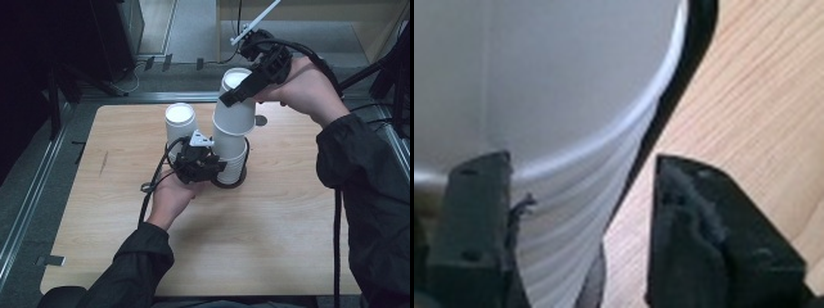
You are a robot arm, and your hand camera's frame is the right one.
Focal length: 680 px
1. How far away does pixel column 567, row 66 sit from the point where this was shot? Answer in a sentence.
The estimated depth of pixel column 567, row 66 from the camera is 10.1cm.
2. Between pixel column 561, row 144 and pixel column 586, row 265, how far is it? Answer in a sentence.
As the crow flies, pixel column 586, row 265 to pixel column 561, row 144 is 7.1cm.
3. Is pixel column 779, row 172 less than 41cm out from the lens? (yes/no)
yes
